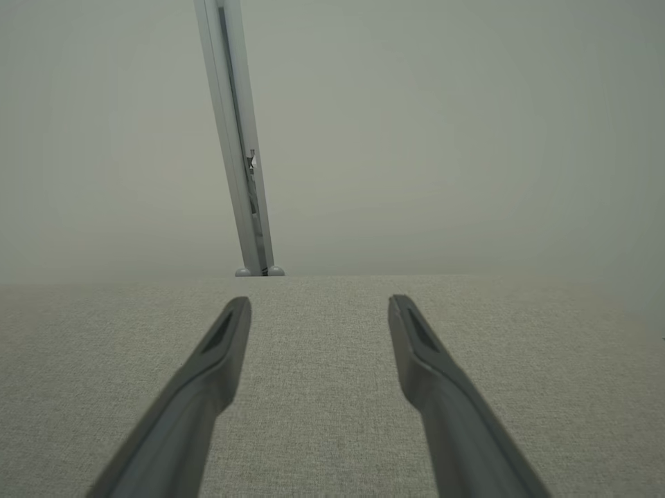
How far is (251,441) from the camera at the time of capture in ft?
0.751

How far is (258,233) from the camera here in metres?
0.772

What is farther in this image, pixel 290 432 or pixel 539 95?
pixel 539 95

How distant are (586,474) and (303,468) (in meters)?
0.181

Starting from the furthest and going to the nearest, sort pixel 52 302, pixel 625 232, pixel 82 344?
pixel 625 232 > pixel 52 302 > pixel 82 344

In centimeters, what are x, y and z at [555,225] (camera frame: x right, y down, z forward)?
(44.0, -4.5, 69.8)

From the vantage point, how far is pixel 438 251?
0.743 meters

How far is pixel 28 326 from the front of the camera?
1.222 feet

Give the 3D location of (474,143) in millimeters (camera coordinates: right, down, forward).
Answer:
(257, -192, 652)

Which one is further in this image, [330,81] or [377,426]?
[330,81]

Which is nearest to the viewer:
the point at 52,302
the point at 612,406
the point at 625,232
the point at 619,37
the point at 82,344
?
the point at 612,406

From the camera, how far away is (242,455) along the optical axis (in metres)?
0.219

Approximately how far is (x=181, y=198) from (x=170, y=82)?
22.1cm

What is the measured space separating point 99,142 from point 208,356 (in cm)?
79.5

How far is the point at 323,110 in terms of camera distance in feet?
2.131

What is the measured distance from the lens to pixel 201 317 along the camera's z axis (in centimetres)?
37.8

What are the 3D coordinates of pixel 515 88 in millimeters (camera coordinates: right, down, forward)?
(308, -271, 611)

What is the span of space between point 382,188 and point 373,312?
37.4cm

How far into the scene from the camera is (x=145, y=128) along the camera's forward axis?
67.1 centimetres

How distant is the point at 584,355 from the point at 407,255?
45.3 cm

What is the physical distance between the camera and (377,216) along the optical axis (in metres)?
0.724

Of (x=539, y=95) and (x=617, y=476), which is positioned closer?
(x=617, y=476)

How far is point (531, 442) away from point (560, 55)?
2.028ft
